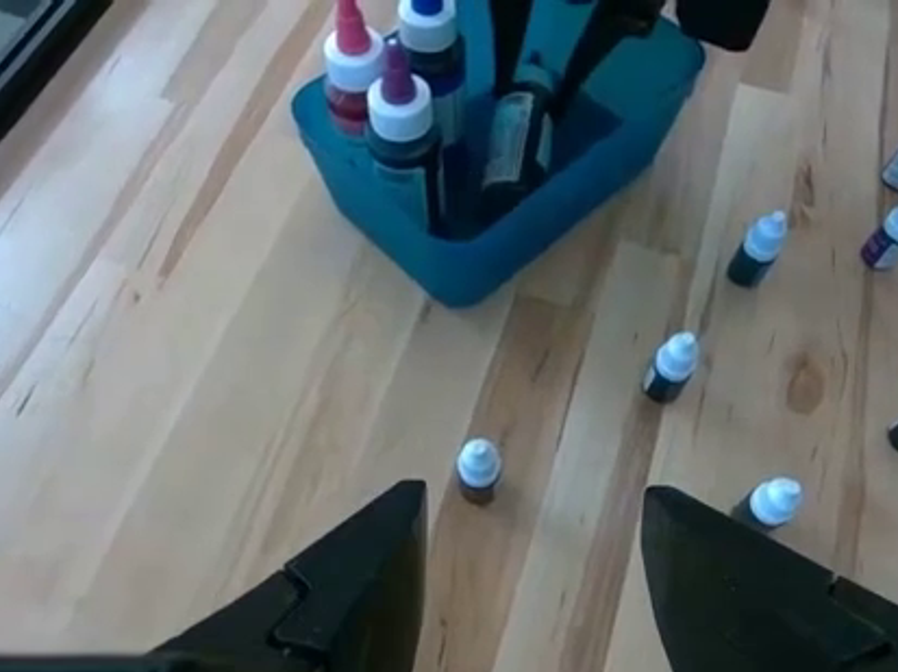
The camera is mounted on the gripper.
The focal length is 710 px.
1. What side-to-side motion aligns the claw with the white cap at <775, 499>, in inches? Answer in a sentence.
The horizontal offset in the image from the tool tip to the white cap at <775, 499> is 4 inches right.
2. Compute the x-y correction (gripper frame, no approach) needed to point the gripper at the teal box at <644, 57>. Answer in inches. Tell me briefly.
It's 3 inches right and 4 inches up.
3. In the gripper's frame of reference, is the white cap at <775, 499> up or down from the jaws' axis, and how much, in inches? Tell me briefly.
Move 3 inches down.
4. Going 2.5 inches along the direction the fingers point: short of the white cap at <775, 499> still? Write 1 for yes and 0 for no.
1
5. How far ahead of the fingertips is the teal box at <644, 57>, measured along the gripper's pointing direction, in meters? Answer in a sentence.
The axial distance from the jaws to the teal box at <644, 57> is 0.31 meters.
